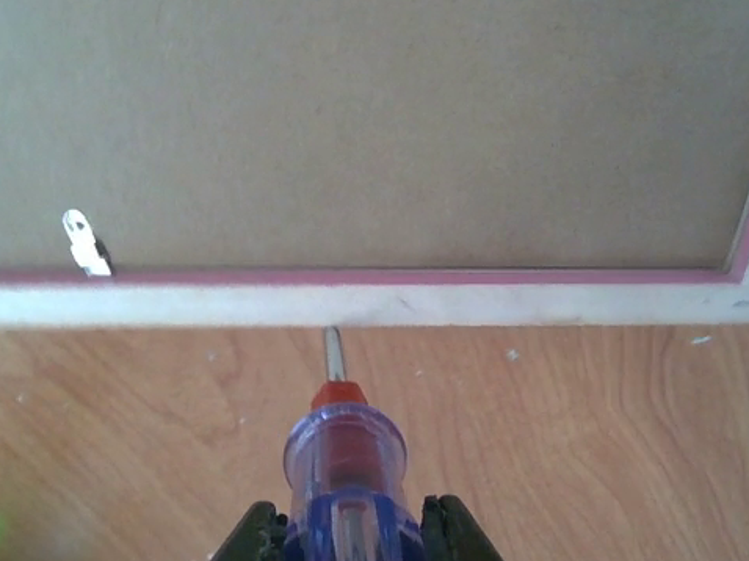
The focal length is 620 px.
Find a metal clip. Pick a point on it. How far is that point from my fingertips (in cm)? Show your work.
Where the fingertips would meet: at (352, 517), depth ≈ 9.6 cm
Metal clip: at (90, 256), depth ≈ 20.3 cm
Forward = object depth − fingertip depth = 20.3 − 9.6 = 10.7 cm
Right of the fingertips ≈ -8.5 cm
Down from the fingertips ≈ -5.0 cm
Total distance = √(forward² + right² + down²) = √(10.7² + (-8.5)² + (-5.0)²) = 14.6 cm
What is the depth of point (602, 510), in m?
0.266
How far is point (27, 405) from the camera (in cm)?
23.3
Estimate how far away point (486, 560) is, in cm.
6.7
